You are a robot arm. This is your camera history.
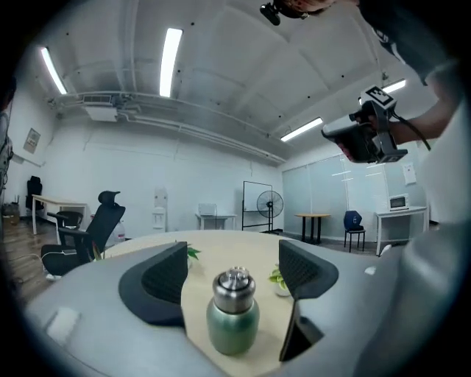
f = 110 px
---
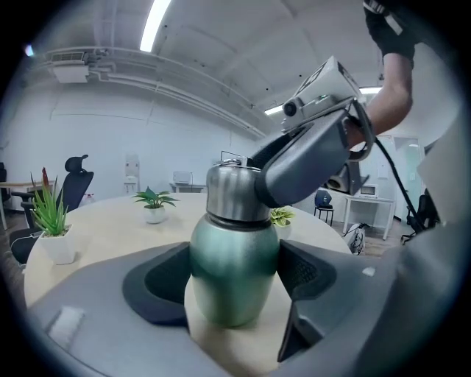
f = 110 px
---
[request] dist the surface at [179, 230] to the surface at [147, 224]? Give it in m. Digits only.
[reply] 0.10
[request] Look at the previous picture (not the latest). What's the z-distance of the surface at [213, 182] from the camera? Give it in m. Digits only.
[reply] 2.97
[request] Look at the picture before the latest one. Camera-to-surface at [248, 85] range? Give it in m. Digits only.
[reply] 2.06
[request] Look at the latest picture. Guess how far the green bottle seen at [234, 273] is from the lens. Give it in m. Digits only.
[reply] 0.08
